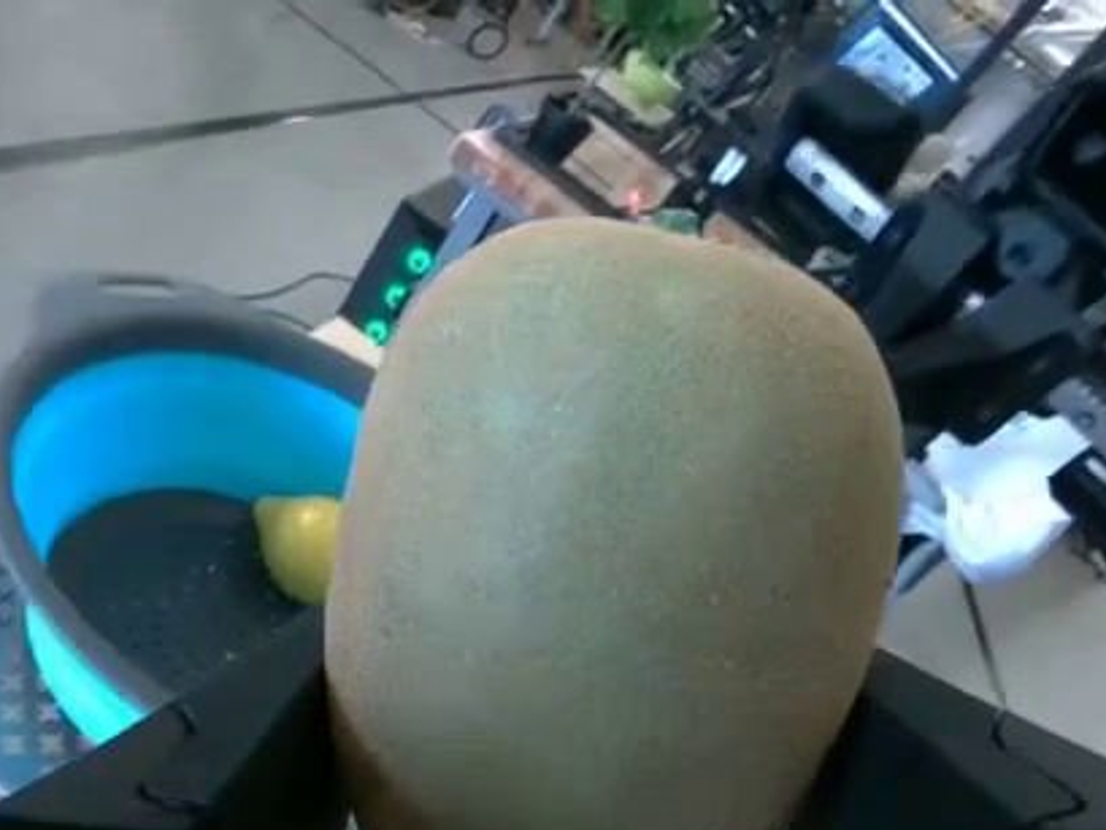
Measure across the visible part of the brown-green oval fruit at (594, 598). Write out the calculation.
Real span: about 4.4 cm
Endpoints: (339, 540), (866, 660)
Apparent span = sqrt((866 - 339)^2 + (660 - 540)^2) = 540 px
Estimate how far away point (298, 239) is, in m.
2.845
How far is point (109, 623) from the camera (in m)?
0.306
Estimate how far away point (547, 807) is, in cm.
6.7
